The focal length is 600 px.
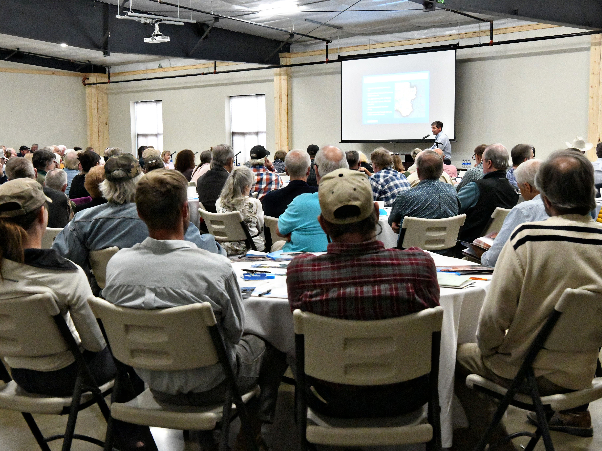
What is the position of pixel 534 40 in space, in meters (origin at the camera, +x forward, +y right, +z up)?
(10.33, 4.07, 3.22)

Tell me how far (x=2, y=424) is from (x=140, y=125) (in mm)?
16093

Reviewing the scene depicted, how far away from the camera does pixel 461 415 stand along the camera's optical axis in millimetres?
2725

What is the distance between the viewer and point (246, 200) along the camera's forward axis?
4880 millimetres

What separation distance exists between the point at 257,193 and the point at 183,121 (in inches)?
443

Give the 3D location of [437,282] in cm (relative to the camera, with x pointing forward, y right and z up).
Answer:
(192, 44, -18)

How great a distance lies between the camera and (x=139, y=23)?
1112 cm

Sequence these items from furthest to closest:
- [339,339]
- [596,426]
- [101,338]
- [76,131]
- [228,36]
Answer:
[76,131]
[228,36]
[596,426]
[101,338]
[339,339]

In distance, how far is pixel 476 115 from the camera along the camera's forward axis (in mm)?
11312

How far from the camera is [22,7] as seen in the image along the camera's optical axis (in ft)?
30.4

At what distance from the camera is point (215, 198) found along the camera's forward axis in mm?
5733

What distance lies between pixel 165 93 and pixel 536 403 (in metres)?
16.3

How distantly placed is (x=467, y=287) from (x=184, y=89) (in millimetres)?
15184

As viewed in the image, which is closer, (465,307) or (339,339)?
(339,339)

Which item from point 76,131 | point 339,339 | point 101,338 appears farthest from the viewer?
point 76,131

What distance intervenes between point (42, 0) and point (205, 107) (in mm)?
6798

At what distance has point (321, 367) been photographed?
71.8 inches

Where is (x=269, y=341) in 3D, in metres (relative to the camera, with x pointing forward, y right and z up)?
(2.37, -0.12, -0.46)

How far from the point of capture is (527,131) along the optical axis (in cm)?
1072

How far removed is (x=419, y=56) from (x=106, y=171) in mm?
9631

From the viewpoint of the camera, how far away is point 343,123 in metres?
13.1

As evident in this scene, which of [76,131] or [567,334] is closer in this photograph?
[567,334]
